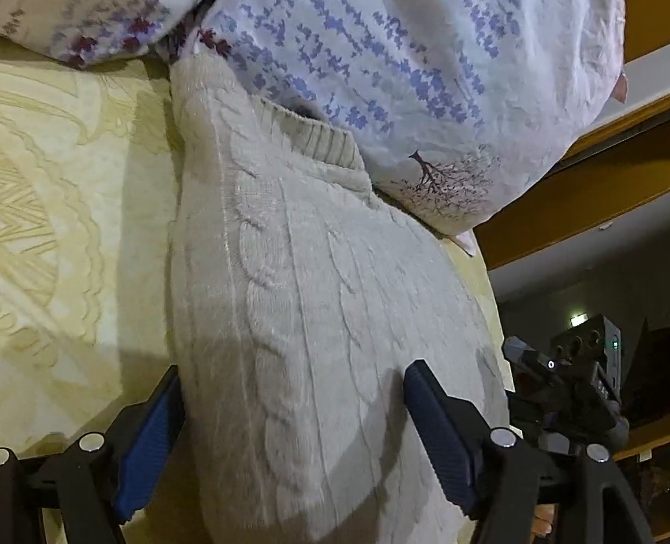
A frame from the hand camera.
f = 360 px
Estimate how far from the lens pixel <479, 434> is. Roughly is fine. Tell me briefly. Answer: It's 3 inches away.
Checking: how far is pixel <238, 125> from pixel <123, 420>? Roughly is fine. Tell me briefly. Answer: About 4 inches, straight-line.
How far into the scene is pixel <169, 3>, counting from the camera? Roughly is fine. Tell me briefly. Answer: The depth is 4 inches.
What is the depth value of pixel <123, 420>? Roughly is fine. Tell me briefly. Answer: Close to 3 inches.
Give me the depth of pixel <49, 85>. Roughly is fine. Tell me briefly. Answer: Looks like 4 inches.
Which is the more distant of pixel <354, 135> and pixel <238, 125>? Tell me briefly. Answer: My answer is pixel <354, 135>.
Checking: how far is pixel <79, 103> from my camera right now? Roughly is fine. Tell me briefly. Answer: Roughly 4 inches.
